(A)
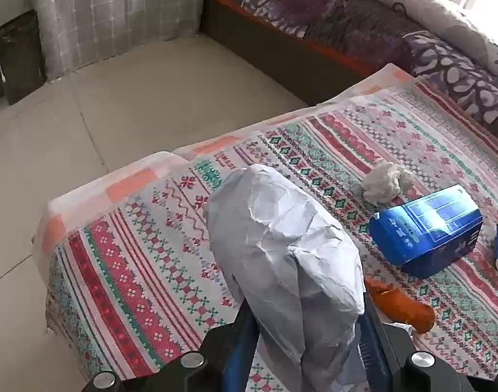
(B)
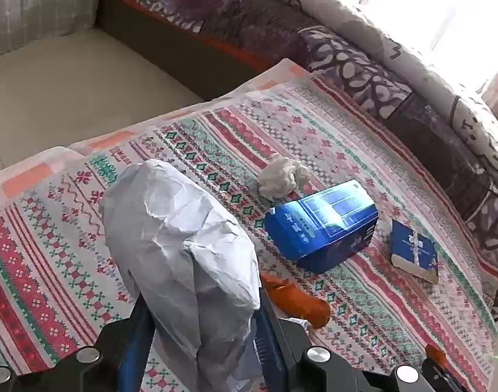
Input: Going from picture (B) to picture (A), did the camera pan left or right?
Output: left
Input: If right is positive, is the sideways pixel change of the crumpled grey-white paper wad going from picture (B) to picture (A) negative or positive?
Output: positive
